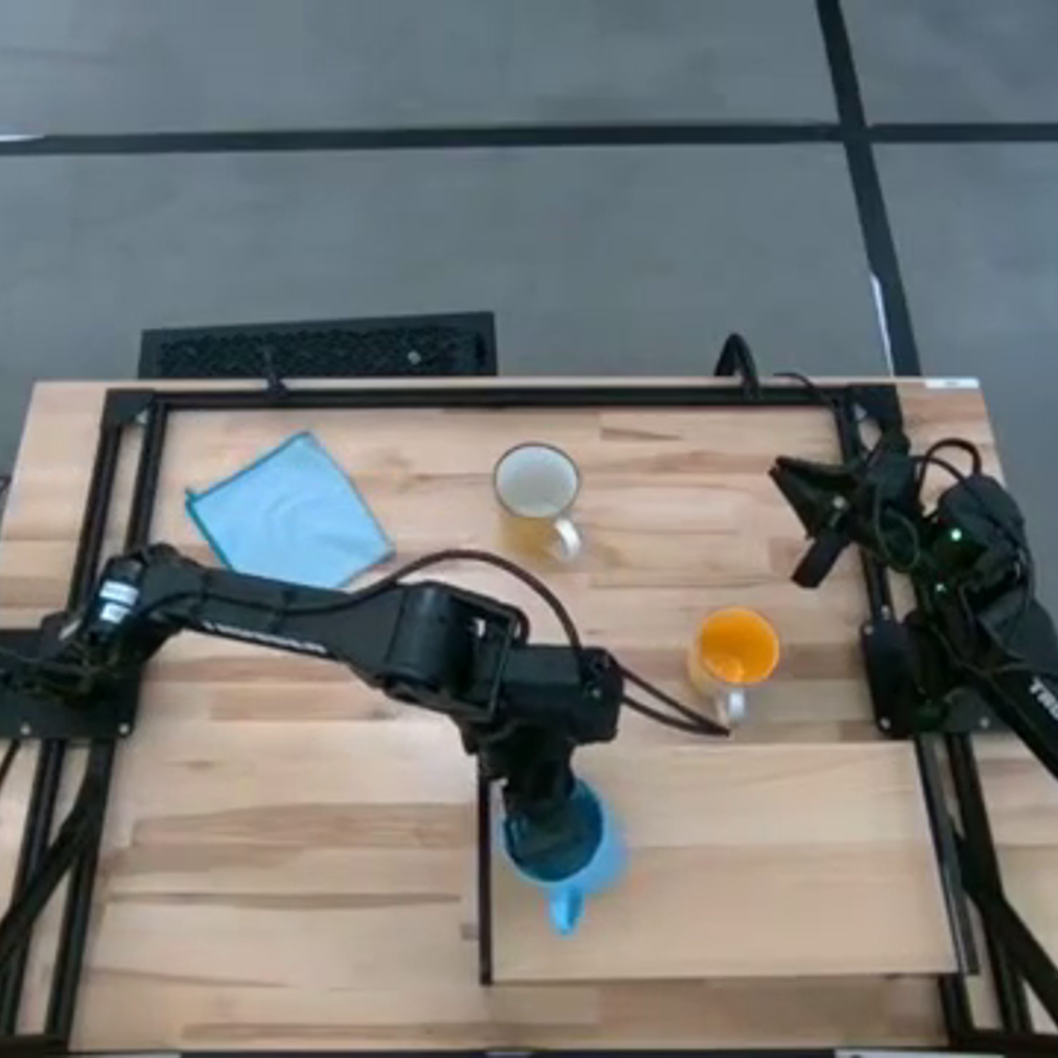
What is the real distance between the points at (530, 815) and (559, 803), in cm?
2.3
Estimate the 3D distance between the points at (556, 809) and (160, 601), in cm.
31.4
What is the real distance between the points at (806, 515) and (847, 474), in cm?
5.6
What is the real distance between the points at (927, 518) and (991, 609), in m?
0.102
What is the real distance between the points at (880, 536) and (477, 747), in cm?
46.6
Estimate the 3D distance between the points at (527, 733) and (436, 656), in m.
0.125
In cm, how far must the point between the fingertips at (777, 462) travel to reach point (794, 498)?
4.2
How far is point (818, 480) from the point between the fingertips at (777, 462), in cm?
4.5
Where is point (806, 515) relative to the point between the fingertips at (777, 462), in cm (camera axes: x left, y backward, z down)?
-2.5, 1.6, 5.4
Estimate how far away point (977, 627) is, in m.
0.847
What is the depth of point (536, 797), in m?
0.693
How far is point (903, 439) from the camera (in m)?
0.939
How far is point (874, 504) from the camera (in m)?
0.849
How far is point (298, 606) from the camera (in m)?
0.624
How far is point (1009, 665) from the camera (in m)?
0.848
